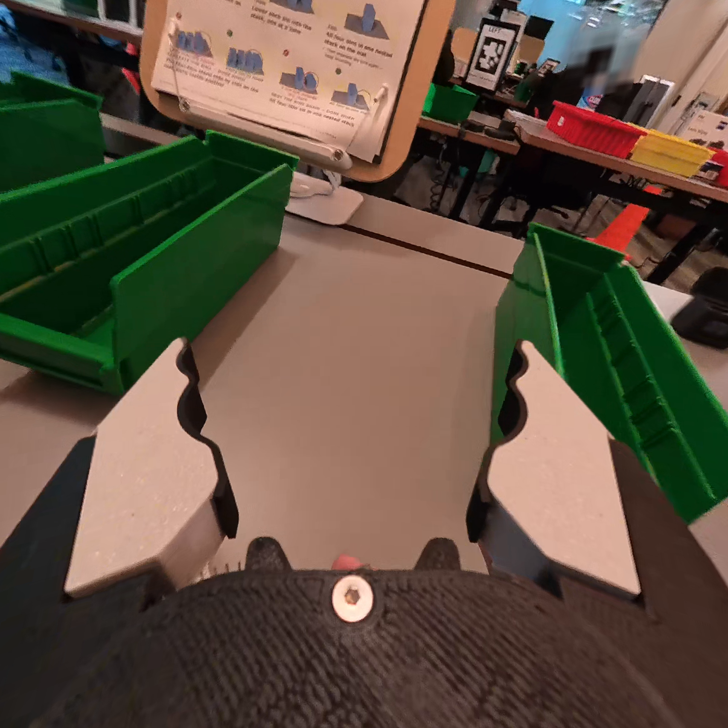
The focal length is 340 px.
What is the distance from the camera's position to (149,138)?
1.908ft

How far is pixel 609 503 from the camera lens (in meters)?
0.069

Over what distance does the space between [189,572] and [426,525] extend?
187 millimetres

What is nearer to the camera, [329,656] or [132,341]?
[329,656]

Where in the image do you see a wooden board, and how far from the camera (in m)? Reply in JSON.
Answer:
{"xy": [422, 90], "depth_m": 0.394}

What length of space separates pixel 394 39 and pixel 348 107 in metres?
0.084

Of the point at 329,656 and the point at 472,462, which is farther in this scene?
the point at 472,462

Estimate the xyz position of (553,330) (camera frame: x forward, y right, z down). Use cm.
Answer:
(22.8, 12.3, -2.2)

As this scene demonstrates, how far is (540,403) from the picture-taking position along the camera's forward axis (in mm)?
93

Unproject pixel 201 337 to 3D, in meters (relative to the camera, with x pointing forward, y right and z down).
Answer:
(0.291, -0.140, -0.023)

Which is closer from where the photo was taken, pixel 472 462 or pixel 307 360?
pixel 472 462

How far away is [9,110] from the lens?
280 mm

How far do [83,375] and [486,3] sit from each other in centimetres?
664.9

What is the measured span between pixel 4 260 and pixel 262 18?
1.281ft

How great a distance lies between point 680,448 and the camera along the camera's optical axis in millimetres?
218

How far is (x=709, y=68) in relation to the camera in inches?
189.68

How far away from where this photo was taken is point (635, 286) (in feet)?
1.083

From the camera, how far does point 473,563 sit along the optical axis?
0.706ft
